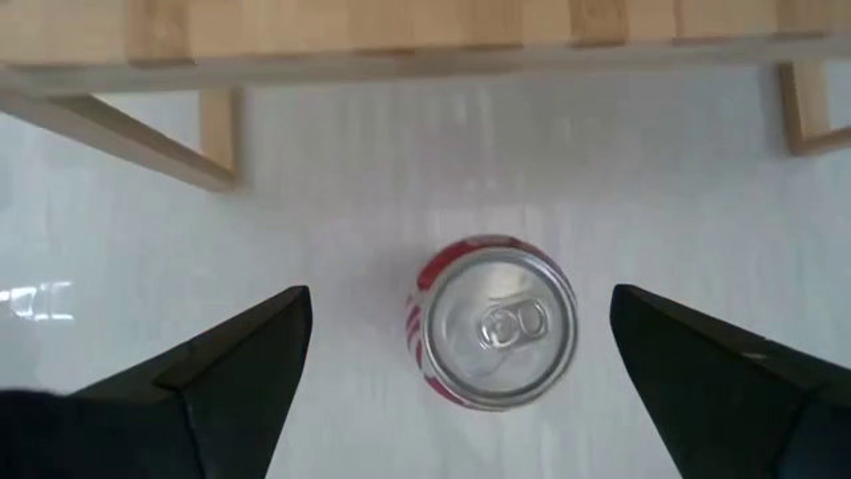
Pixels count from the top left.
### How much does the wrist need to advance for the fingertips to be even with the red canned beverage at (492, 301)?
about 3.5 cm

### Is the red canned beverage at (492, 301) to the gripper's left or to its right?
right

